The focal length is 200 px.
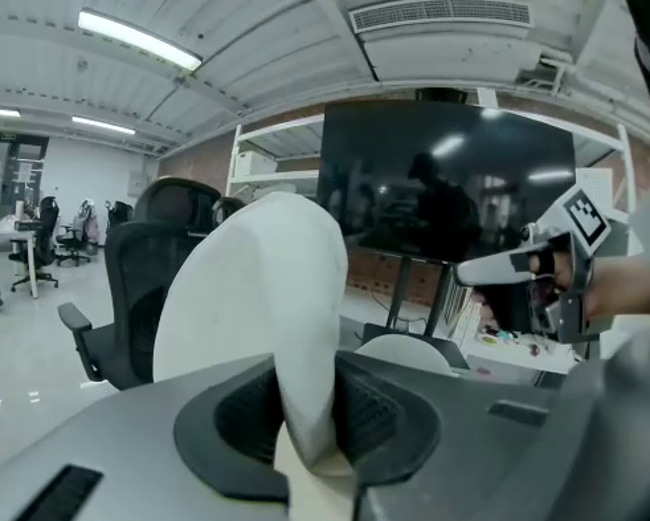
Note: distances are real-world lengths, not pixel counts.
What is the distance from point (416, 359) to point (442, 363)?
7.3cm

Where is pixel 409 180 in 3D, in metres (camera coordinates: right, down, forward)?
(0.351, -0.322, 0.765)

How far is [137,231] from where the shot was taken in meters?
0.367

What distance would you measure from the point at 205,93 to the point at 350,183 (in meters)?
2.635

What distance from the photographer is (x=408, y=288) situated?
1631 millimetres

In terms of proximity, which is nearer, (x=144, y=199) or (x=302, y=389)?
(x=302, y=389)

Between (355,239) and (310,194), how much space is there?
120.0 centimetres

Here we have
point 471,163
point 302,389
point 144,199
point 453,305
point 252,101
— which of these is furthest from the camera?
point 252,101

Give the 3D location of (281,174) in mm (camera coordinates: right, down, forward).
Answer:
(-306, -624, 1344)

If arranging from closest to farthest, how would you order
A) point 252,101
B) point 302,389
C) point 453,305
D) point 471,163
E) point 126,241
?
point 302,389 → point 126,241 → point 471,163 → point 453,305 → point 252,101

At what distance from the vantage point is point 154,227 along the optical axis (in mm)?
410

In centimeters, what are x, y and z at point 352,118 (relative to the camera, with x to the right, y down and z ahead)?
(13.9, -63.7, 79.1)

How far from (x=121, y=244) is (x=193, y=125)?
403.8 centimetres

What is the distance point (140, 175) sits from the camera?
10.822 feet

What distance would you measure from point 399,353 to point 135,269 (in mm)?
779

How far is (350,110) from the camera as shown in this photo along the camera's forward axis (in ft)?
2.583

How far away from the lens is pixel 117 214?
1.623m

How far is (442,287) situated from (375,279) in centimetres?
84.9

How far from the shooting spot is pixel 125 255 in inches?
14.14

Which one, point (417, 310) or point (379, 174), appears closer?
point (379, 174)

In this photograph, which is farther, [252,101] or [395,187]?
[252,101]

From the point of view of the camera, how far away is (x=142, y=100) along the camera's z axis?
1761 mm

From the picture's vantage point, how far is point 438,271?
1532 millimetres
